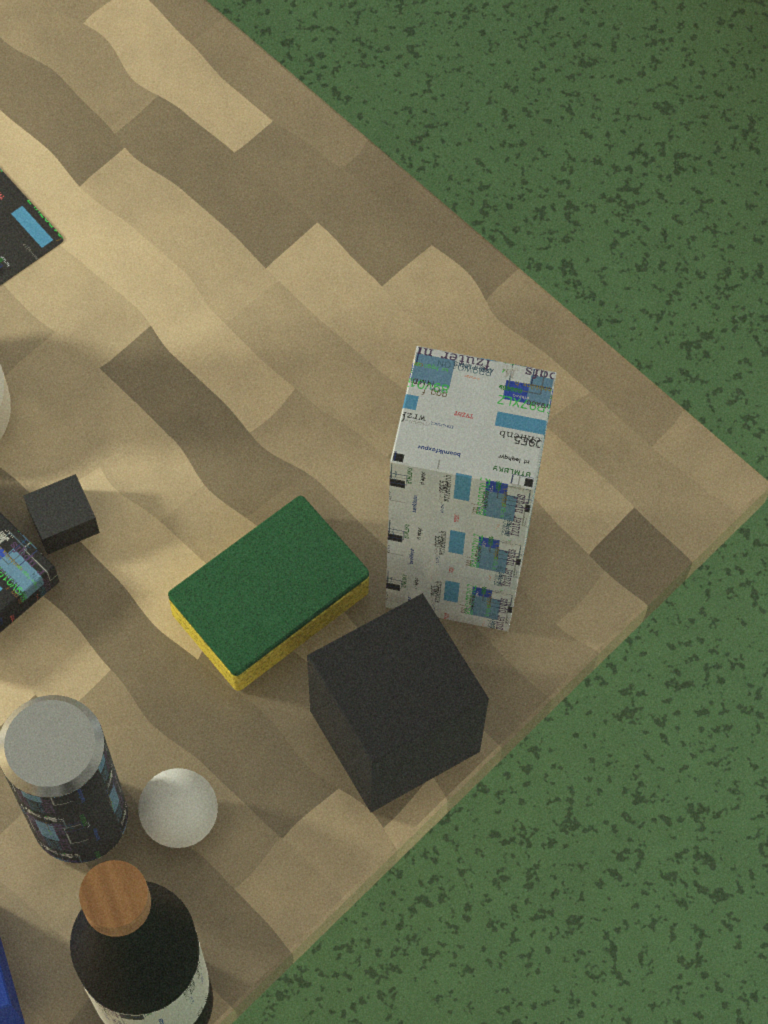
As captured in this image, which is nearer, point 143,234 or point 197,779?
point 197,779

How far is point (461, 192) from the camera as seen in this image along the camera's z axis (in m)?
2.404

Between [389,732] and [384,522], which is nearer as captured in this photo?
[389,732]

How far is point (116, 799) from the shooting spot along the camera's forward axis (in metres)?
1.166

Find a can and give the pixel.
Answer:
(64,778)

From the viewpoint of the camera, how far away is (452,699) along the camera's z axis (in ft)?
3.784

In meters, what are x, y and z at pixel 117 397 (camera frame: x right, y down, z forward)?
(-0.159, -0.068, 1.326)

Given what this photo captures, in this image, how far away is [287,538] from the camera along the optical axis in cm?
125.5

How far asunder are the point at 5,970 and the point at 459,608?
31.7cm

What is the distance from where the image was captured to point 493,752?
1.240 meters

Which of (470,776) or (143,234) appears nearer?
(470,776)

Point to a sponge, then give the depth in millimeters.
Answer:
[269, 592], 1242 millimeters

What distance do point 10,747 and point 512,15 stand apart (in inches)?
62.62

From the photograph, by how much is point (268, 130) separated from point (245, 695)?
1.237ft

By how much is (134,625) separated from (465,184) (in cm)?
123.8

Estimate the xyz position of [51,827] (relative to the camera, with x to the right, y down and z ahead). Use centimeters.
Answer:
(-17.1, 16.3, 114.3)

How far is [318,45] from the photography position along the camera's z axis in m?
2.480

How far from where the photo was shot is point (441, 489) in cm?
111.0

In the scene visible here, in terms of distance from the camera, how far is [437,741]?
3.846 feet
